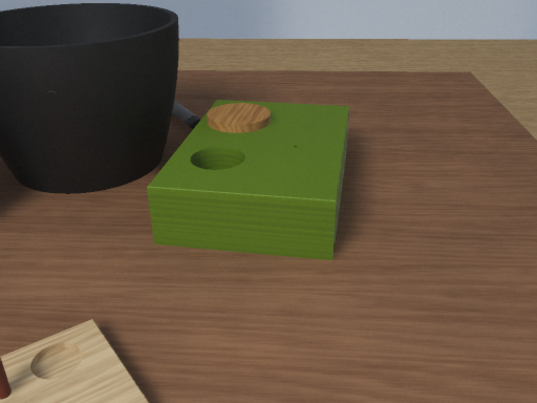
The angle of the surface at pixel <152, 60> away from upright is 6°.
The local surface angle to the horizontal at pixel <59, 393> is 0°.
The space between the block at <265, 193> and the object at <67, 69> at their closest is 1.0 inches.
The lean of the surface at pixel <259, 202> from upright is 0°.
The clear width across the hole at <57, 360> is 0.9 inches.
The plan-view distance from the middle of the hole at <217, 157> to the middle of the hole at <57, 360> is 6.3 inches.
